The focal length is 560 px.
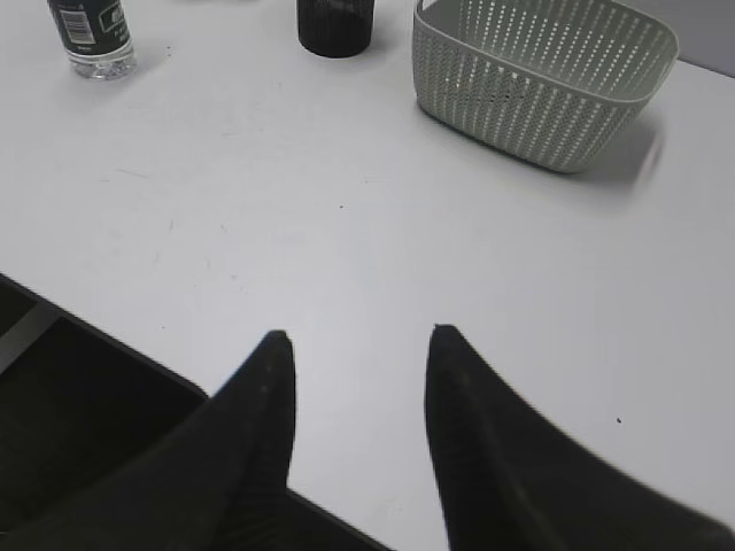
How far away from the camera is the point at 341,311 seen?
0.39m

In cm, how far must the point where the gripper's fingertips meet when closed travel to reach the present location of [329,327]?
26.3

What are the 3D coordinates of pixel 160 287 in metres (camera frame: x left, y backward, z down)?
(0.146, -0.393, 0.023)

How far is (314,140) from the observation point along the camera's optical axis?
1.616ft

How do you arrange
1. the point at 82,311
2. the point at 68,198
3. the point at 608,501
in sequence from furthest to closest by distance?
the point at 68,198
the point at 82,311
the point at 608,501

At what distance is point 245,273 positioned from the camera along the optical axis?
0.41 m

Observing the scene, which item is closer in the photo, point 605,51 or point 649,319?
point 649,319

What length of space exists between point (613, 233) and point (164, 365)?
1.139 ft

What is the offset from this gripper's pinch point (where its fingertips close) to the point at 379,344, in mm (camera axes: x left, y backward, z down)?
(-8, -255, 35)

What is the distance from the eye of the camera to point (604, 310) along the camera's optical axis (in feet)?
1.33

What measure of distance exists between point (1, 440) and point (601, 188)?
1.10 meters

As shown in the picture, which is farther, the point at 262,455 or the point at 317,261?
the point at 317,261

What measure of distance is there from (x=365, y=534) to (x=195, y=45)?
1.552ft

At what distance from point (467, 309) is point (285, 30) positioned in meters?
0.37

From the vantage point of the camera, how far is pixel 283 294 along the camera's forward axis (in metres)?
0.40

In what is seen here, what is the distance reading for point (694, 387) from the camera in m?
0.37

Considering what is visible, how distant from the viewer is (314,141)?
0.49 m

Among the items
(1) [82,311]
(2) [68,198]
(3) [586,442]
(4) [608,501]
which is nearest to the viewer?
(4) [608,501]

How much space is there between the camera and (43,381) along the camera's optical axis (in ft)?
3.61

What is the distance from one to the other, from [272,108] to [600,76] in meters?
0.31

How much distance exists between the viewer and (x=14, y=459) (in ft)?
3.32

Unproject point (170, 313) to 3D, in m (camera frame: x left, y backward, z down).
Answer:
(0.134, -0.382, 0.040)

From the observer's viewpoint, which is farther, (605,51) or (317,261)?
(605,51)

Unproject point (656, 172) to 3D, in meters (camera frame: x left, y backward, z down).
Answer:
(-0.251, -0.497, -0.071)

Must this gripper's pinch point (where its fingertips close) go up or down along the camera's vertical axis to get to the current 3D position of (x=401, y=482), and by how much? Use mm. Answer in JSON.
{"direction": "down", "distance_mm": 105}

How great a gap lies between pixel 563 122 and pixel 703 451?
24.8 cm

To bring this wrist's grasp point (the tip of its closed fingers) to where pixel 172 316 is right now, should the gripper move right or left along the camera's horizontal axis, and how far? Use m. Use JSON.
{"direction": "left", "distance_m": 0.131}
